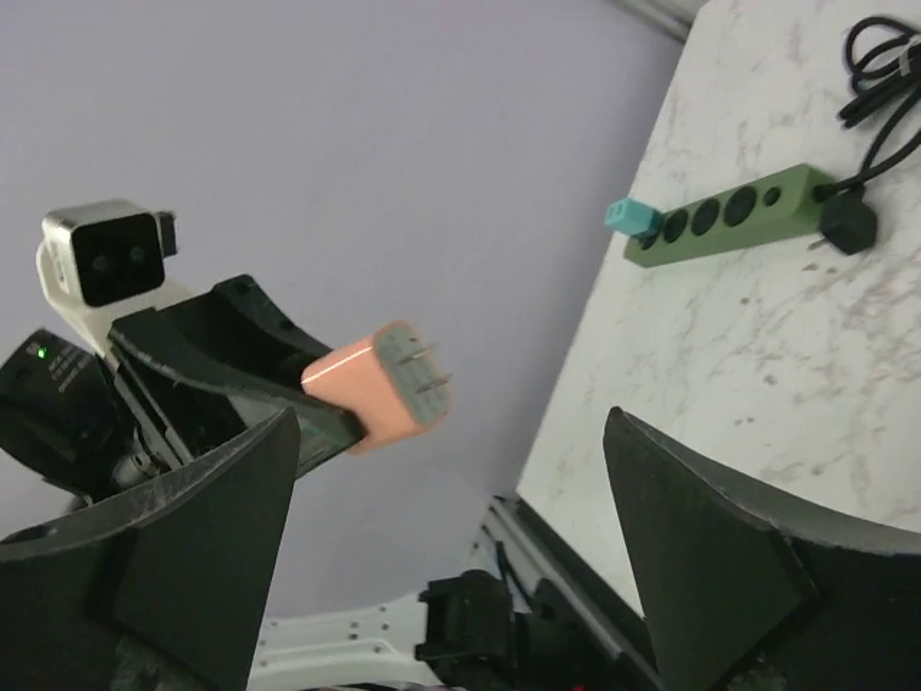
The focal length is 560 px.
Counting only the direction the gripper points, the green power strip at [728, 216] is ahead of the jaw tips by 32 cm.
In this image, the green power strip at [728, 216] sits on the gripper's right.
